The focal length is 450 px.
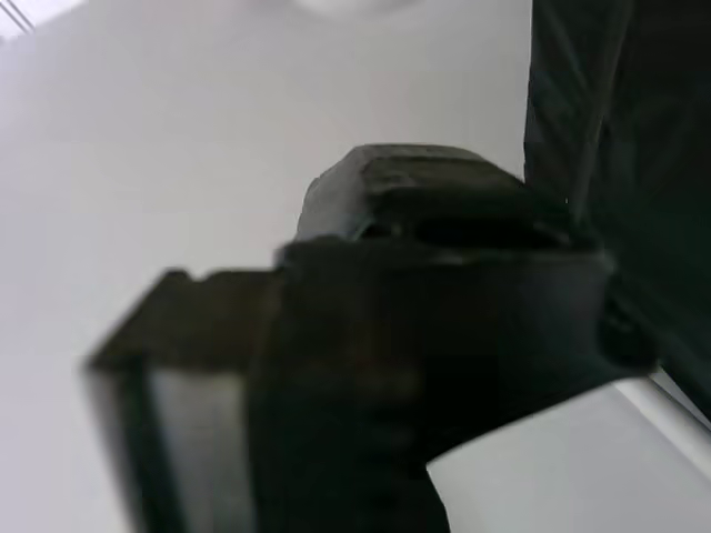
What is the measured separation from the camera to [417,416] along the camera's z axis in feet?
0.202

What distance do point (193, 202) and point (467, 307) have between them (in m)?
0.576

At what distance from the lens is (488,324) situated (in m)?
0.067

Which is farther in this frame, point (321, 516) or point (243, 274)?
point (243, 274)

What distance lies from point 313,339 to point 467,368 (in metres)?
0.029

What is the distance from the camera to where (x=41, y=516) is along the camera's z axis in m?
0.416

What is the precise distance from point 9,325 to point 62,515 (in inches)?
8.21

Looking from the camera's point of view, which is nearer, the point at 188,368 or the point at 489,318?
the point at 188,368

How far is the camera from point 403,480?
0.077 metres

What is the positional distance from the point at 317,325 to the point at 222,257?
20.49 inches

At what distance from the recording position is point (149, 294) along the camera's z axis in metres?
0.105

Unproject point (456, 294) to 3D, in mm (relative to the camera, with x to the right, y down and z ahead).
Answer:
(13, 4, 62)

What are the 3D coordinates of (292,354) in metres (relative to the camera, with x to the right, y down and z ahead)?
(-0.007, 0.009, 0.045)

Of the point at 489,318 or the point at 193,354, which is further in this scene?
the point at 489,318

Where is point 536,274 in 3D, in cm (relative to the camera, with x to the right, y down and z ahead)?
(3.4, 0.2, 8.8)

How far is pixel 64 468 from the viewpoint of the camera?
0.436 meters

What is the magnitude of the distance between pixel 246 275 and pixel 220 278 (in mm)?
25

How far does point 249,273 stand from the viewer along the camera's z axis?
3.15 inches

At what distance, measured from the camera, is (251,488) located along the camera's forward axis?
50mm

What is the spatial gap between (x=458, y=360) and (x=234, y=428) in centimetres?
3.2

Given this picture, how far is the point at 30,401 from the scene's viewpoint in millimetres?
451
